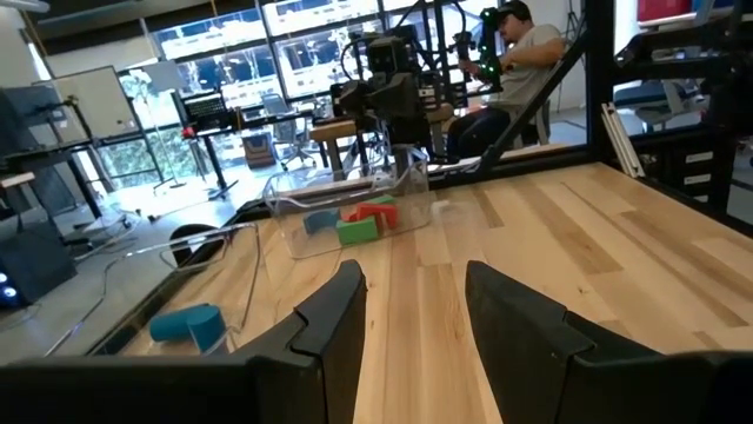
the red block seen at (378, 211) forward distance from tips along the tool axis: 38.8 cm
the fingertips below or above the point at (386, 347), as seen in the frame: Above
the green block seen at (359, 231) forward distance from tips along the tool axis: 38.2 cm
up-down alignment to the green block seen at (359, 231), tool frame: 14.1 cm down
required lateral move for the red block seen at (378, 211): Left
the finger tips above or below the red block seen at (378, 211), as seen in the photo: Below
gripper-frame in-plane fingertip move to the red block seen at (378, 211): 1.4 cm left / 11.4 cm down
